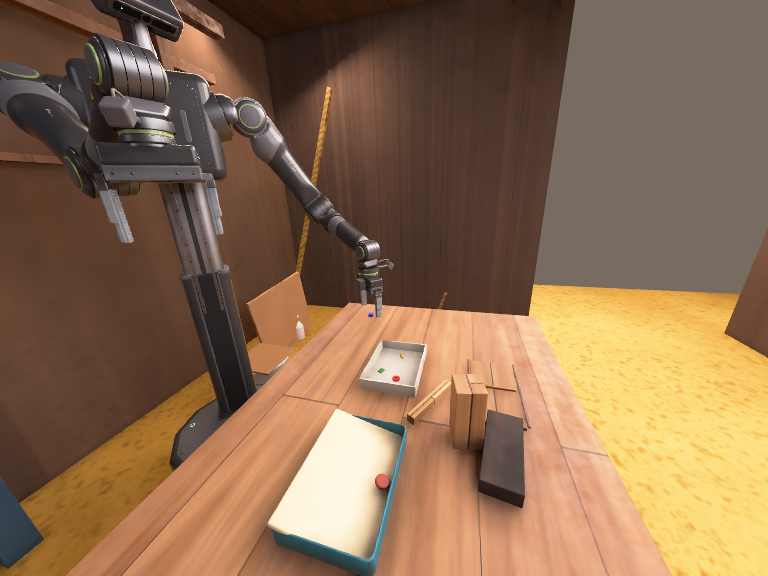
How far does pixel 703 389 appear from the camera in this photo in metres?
1.62

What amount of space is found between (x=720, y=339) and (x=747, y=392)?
759 mm

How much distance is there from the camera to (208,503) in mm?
408

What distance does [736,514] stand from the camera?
101.1cm

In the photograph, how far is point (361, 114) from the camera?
7.593 ft

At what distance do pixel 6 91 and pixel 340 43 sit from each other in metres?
2.29

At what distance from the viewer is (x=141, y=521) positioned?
38.8cm

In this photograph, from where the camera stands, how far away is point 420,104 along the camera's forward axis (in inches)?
85.50

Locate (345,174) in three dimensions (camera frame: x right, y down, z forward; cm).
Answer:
(-35.6, -104.8, 251.8)

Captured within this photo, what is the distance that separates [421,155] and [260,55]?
1.62 meters

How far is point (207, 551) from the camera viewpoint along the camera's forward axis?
0.35 meters

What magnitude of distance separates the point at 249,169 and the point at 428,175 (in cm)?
150.1

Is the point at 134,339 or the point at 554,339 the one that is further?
the point at 554,339

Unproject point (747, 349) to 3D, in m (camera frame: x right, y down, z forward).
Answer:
(2.635, 0.446, 1.976)

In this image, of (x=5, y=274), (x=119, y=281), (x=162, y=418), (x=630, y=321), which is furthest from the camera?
(x=630, y=321)

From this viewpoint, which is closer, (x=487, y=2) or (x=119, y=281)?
(x=119, y=281)

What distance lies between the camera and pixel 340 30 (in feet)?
7.08

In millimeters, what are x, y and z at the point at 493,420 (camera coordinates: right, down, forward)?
(196, 237, 488)

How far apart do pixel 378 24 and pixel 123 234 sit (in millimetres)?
2578

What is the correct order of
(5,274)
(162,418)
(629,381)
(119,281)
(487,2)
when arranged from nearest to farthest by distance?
(5,274) < (119,281) < (162,418) < (629,381) < (487,2)

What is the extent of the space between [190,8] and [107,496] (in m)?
2.49

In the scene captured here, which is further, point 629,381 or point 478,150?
point 478,150

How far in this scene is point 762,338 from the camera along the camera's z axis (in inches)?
75.45
